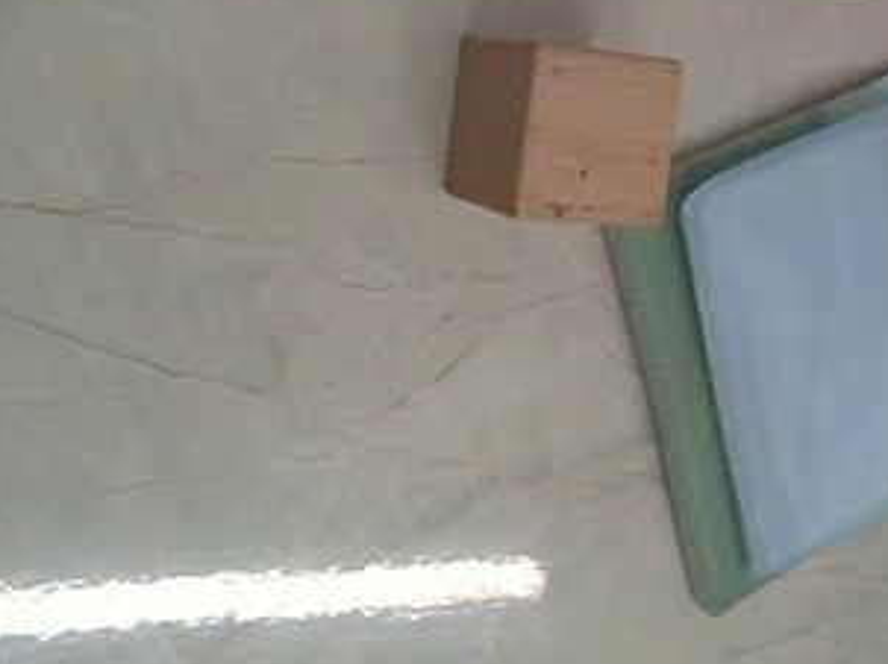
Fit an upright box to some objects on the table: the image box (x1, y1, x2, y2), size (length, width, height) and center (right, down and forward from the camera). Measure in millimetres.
- wooden block: [444, 38, 682, 226]; [31, 29, 30]; [19, -37, 205] mm

